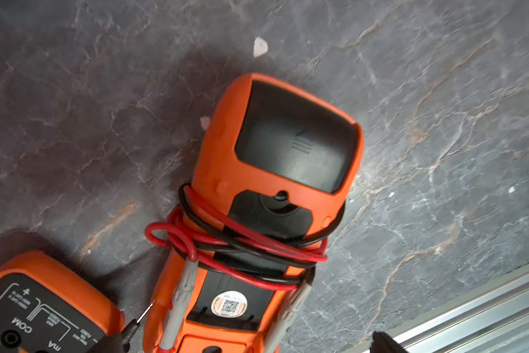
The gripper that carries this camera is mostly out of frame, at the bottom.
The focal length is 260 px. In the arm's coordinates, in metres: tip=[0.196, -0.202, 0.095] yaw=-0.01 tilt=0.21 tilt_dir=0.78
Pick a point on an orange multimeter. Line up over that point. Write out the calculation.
Orange multimeter: at (281, 152)
Spot straight below the gripper: (233, 278)
Offset right in the image ~ 0.021 m
Offset up in the image ~ 0.061 m
Image right, in the arm's axes = (cos(yaw), sin(yaw)) = (cos(-0.01), sin(-0.01)) = (1.000, -0.010)
Image up, in the arm's axes = (-sin(yaw), cos(yaw)) = (0.010, 1.000)
Move = offset right * image right + offset up * image up = 0.021 * (1.000, -0.010) + 0.061 * (0.010, 1.000) = (0.022, 0.061) m
Target = tip + move = (0.196, -0.202) + (0.022, 0.061) = (0.218, -0.141) m
Distance to move = sqrt(0.022**2 + 0.061**2) = 0.065 m
Lined up to begin with (within 0.02 m)? 0.065 >= 0.02, so no
